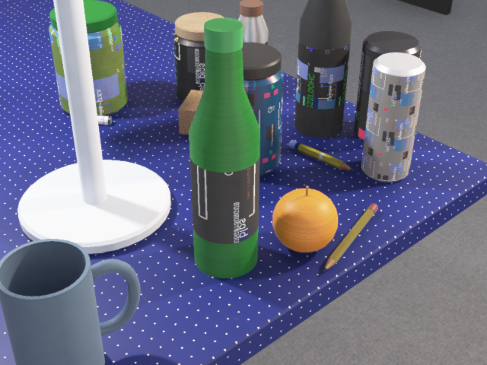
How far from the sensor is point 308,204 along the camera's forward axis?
2.132ft

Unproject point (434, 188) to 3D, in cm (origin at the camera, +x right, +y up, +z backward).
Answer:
(20.9, -0.6, -77.3)

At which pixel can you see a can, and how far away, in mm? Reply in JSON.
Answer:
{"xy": [392, 115], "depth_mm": 733}

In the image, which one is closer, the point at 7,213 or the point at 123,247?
the point at 123,247

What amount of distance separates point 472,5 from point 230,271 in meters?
2.965

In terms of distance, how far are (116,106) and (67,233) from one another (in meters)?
0.267

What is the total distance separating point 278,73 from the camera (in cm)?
74.0

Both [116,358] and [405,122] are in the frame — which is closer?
[116,358]

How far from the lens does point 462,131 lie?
227.4 centimetres

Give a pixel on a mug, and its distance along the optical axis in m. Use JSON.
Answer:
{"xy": [61, 313], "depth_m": 0.489}

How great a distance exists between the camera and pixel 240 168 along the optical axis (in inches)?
23.07

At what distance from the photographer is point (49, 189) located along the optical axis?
2.434 feet

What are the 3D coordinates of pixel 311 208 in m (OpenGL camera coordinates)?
(0.062, -0.024, -0.647)

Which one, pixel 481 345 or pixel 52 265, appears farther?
pixel 481 345

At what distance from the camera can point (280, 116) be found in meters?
0.767

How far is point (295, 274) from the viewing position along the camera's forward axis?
0.653m

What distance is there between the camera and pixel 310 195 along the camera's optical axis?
659mm

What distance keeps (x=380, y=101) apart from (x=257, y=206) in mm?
195

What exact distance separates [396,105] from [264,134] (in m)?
0.141
